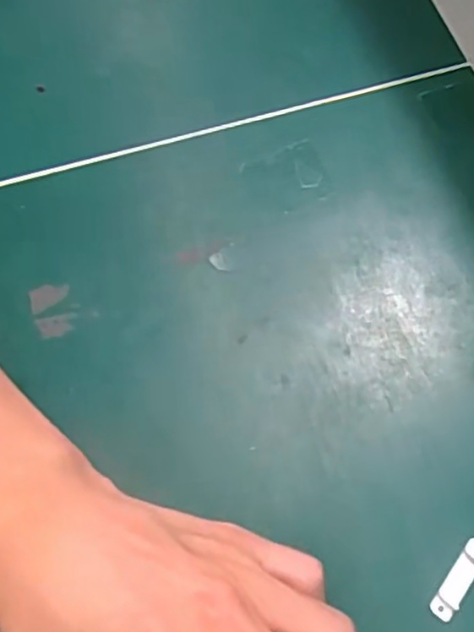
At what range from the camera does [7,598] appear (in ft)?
0.842

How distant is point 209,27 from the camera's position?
1.420 feet

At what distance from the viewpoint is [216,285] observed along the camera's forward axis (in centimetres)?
35.0

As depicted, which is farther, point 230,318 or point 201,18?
point 201,18

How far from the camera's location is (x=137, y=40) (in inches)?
17.24

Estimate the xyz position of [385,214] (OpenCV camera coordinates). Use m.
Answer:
(0.088, -0.061, 0.355)

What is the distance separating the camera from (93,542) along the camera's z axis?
0.260 metres

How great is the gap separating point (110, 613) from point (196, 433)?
9.5 cm

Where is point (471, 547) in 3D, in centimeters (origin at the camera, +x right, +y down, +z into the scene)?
(10.9, 10.7, 29.3)

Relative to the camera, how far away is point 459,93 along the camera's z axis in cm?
38.2

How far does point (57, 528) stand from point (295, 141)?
245mm

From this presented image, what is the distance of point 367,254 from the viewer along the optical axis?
34.7 centimetres

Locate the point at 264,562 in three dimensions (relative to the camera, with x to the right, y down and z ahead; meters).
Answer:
(0.013, 0.100, 0.271)

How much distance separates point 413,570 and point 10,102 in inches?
17.19

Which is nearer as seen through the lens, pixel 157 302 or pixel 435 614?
pixel 435 614

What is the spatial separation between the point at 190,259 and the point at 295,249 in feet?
0.197

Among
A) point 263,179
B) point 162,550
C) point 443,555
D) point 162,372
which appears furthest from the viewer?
point 263,179

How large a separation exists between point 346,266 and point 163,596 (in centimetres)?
18.7

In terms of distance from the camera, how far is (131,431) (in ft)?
1.047

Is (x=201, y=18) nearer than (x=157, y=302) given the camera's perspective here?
No

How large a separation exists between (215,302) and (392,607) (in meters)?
0.170

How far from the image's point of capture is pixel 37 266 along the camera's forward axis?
362 millimetres

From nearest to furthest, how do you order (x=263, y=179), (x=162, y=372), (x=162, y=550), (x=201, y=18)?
(x=162, y=550) < (x=162, y=372) < (x=263, y=179) < (x=201, y=18)
